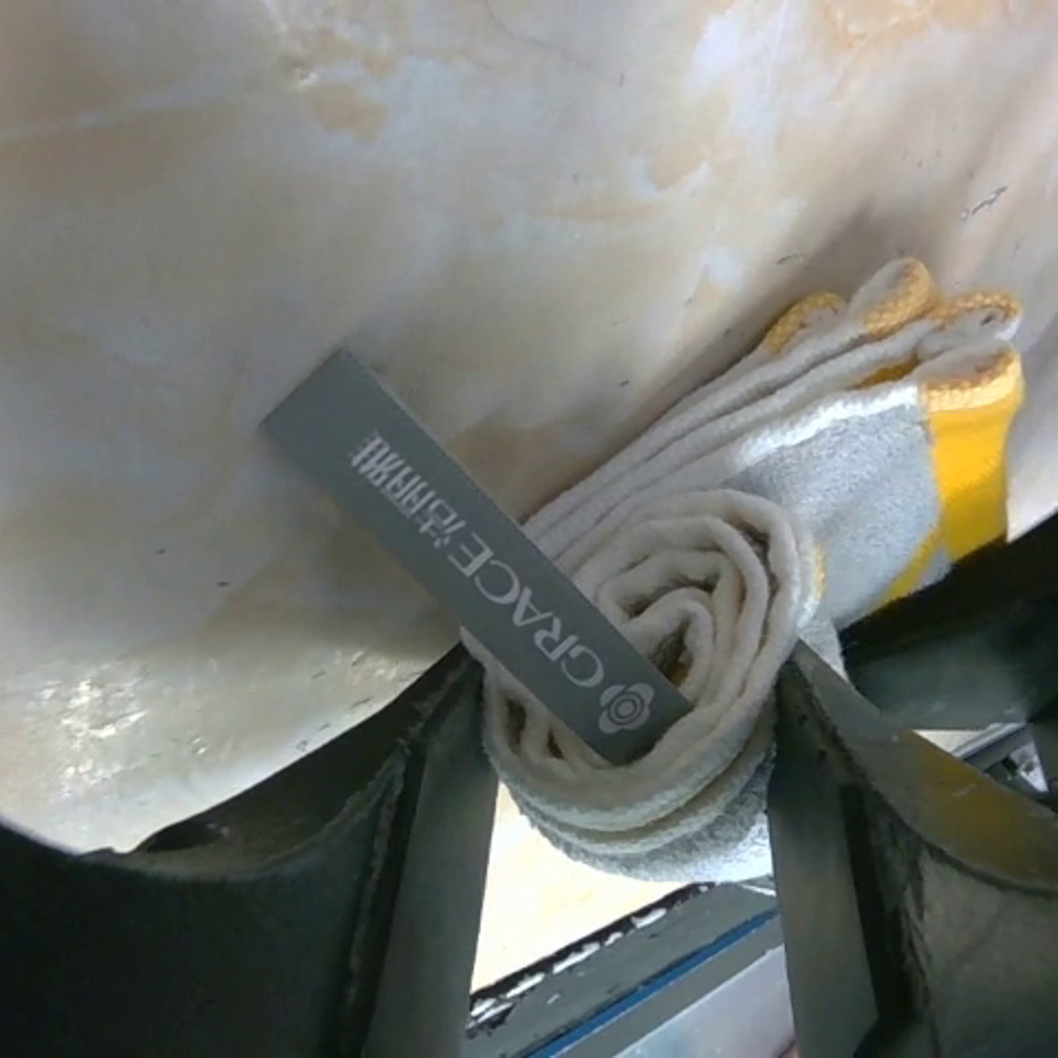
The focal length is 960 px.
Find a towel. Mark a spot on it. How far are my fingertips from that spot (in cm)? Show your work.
Where the fingertips would meet: at (626, 653), depth ~ 14.9 cm
Towel: at (801, 494), depth ~ 14.7 cm
Ahead = object depth - fingertip depth = 14.7 - 14.9 = -0.2 cm
Right of the fingertips ~ 2.7 cm
Down from the fingertips ~ -2.5 cm
Straight-line distance = sqrt(ahead**2 + right**2 + down**2) = sqrt((-0.2)**2 + 2.7**2 + (-2.5)**2) = 3.7 cm
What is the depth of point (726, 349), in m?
0.140
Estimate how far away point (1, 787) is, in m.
0.107
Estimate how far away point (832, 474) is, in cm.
14.7
